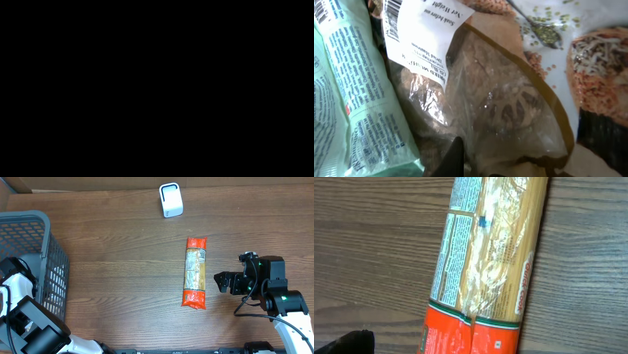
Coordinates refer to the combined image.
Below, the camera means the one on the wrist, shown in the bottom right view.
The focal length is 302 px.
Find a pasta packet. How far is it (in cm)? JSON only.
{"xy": [495, 239], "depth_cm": 23.8}
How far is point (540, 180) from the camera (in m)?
0.244
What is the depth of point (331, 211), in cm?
36.8
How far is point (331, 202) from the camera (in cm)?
36.9
